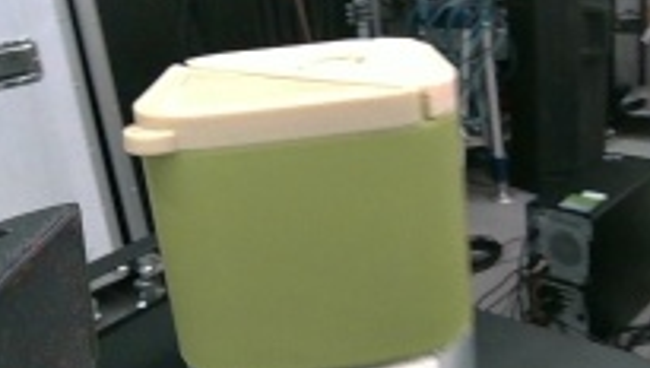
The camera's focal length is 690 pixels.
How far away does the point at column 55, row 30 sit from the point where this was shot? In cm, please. 175cm
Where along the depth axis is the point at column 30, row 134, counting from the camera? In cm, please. 174cm
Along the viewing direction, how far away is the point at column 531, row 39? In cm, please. 219cm
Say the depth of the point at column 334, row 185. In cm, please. 12cm
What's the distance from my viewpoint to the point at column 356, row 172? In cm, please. 12cm
